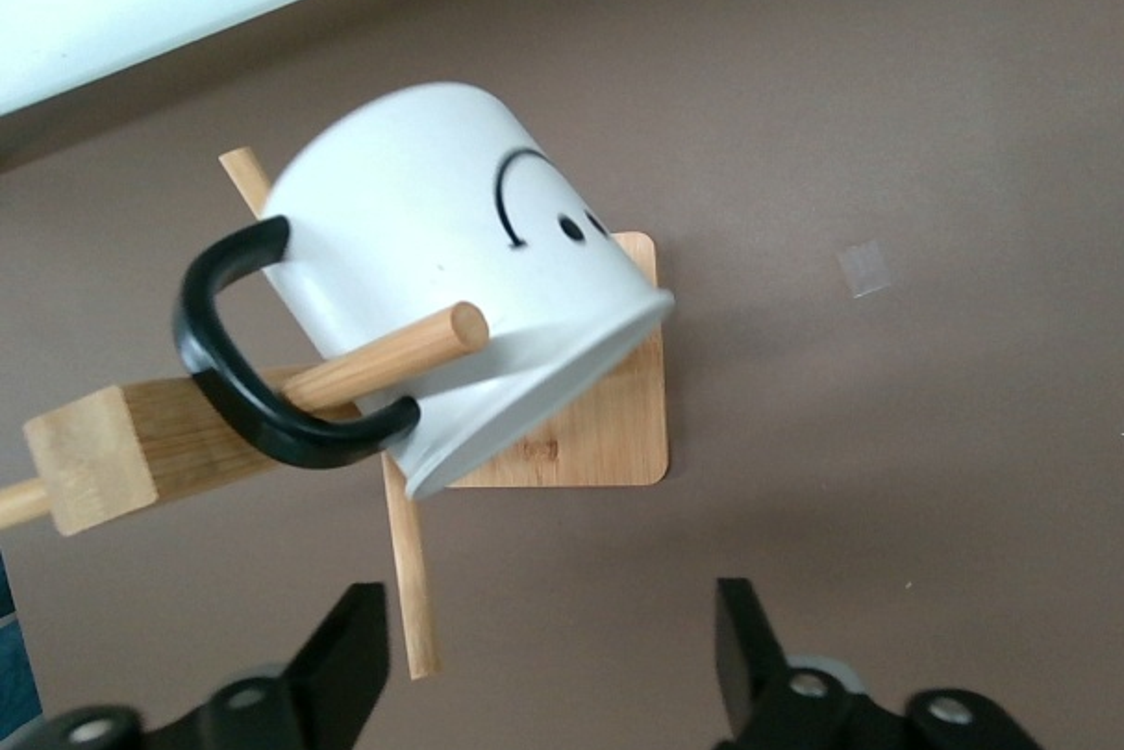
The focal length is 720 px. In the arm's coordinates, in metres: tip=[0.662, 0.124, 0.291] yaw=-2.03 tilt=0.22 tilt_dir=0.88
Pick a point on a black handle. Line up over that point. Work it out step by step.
Black handle: at (299, 439)
Where the gripper would land: (683, 417)
Offset right in the image ~ -0.050 m
Offset up in the image ~ 0.042 m (as if seen from straight overhead; perspective puts the point's pixel below the landing spot)
Image right, in the arm's axes = (cos(yaw), sin(yaw)) = (cos(-2.03), sin(-2.03)) = (-0.443, -0.896)
Image up, in the arm's axes = (-sin(yaw), cos(yaw)) = (0.896, -0.443)
Move = offset right * image right + offset up * image up = -0.050 * (-0.443, -0.896) + 0.042 * (0.896, -0.443) = (0.060, 0.026) m
Goal = tip + move = (0.662, 0.124) + (0.060, 0.026) = (0.722, 0.150) m
Length of the move = sqrt(0.060**2 + 0.026**2) = 0.065 m
Lined up before moving (within 0.02 m)? 0.065 >= 0.02, so no
